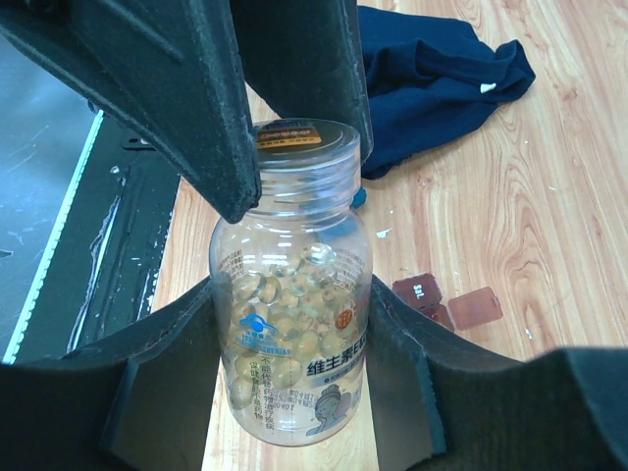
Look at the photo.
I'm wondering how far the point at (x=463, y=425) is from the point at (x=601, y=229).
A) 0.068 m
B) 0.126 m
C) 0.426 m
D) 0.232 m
C) 0.426 m
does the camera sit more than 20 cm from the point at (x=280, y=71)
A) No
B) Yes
A) No
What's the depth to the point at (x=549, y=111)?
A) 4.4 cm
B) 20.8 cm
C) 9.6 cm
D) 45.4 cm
D) 45.4 cm
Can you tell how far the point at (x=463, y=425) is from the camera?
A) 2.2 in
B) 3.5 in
A) 2.2 in
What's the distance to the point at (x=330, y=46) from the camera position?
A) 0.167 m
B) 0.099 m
B) 0.099 m
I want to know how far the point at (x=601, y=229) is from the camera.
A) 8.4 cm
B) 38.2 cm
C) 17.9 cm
B) 38.2 cm
